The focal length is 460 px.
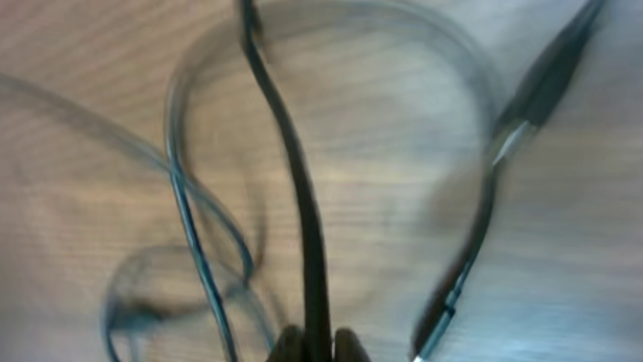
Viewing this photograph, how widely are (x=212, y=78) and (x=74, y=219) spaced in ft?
0.389

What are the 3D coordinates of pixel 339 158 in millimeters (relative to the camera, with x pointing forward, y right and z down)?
(171, 7, -8)

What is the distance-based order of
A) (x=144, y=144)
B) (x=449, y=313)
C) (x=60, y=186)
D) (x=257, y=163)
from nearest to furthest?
(x=449, y=313) < (x=257, y=163) < (x=144, y=144) < (x=60, y=186)

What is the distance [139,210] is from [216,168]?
0.173ft

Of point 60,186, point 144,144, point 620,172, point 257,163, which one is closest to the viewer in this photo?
point 620,172

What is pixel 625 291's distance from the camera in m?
0.139

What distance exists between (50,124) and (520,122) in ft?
0.723

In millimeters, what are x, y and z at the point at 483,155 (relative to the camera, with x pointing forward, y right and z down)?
(149, 53, -8)

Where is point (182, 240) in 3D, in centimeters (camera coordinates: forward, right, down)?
(21.3, -6.4, 2.7)

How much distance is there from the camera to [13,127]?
24.8cm

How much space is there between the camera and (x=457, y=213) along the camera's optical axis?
15.6 cm

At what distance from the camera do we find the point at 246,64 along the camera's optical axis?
0.179m

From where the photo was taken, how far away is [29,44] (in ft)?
0.752

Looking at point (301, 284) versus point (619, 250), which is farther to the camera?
point (301, 284)

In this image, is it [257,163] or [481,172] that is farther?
[257,163]

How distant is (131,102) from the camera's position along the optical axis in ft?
0.684

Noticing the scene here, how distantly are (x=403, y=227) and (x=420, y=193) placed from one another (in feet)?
0.047

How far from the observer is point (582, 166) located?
0.451 ft

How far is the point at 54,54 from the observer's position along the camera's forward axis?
22.3 cm

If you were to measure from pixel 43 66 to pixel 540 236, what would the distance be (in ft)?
0.771

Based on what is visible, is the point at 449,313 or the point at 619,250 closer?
the point at 619,250

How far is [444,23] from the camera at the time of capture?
14.6 cm

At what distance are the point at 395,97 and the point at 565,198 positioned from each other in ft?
0.207
